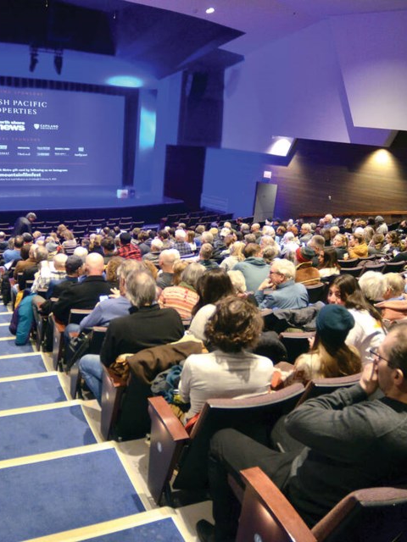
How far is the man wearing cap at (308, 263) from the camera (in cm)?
461.3
